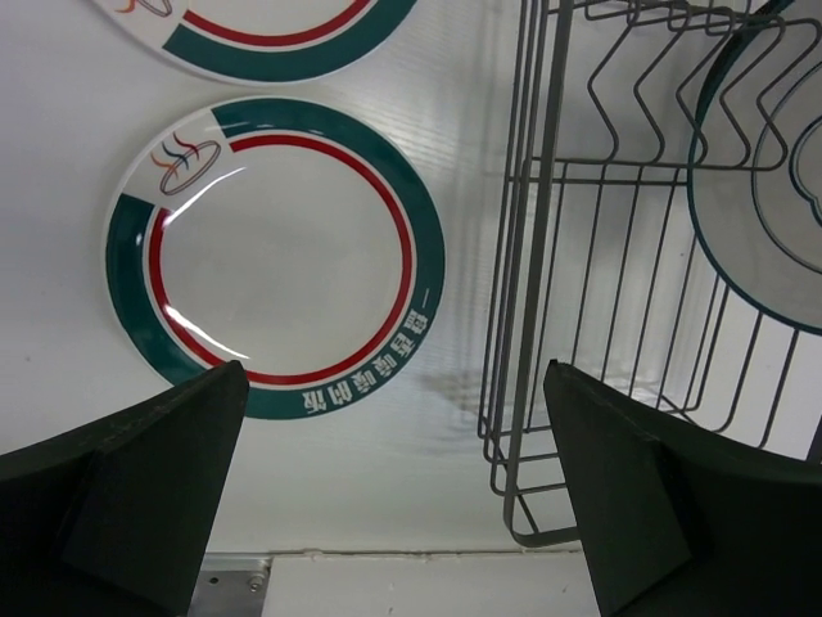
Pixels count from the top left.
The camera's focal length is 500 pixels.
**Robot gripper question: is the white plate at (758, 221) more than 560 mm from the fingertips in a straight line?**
Nope

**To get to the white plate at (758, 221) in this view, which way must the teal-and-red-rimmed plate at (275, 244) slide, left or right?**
right

